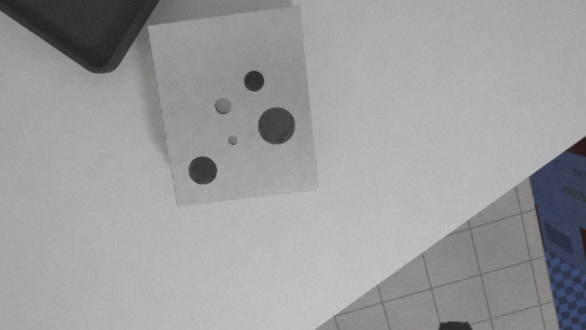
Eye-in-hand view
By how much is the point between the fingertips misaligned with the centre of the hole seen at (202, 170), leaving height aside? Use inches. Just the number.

1

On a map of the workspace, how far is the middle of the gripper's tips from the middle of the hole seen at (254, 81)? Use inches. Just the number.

2

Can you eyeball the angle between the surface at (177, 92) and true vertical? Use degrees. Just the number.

90

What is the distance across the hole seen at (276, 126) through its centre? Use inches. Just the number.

1

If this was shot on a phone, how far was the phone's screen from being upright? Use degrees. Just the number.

78

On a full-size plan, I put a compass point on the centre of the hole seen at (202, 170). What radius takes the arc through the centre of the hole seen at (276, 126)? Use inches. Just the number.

2

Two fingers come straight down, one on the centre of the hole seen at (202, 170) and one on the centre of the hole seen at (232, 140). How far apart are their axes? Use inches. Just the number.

1

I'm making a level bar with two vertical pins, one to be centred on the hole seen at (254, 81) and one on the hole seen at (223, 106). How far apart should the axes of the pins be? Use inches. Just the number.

1

